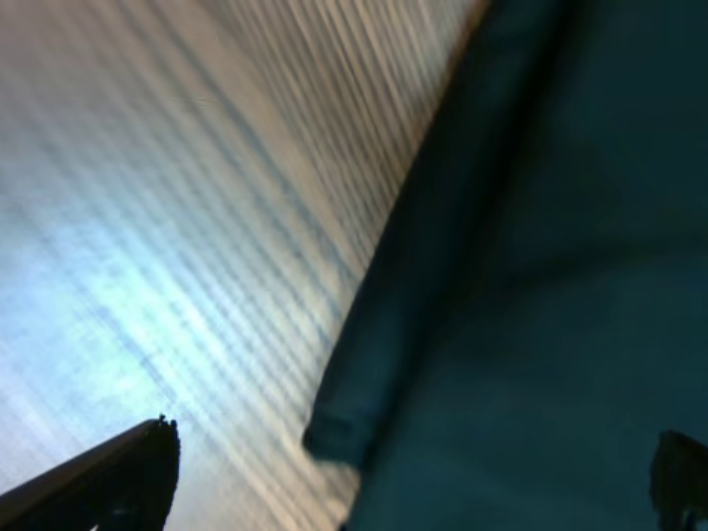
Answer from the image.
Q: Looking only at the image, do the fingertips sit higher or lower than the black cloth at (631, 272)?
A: lower
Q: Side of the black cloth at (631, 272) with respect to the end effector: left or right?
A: right
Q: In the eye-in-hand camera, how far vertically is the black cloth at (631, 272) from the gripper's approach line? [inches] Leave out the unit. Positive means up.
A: 0.6
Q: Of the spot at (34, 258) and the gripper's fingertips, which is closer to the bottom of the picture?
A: the gripper's fingertips
